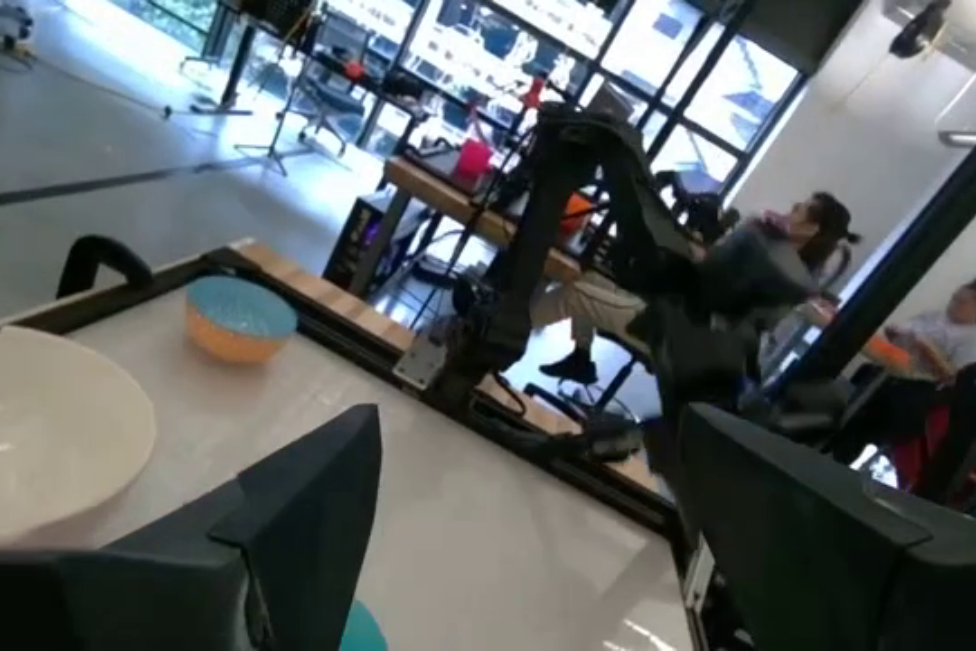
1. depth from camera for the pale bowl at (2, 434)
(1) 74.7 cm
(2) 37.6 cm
2
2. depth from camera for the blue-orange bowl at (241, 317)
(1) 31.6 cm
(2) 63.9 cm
2
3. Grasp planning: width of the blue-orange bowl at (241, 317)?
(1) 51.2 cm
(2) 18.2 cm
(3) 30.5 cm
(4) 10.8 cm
4
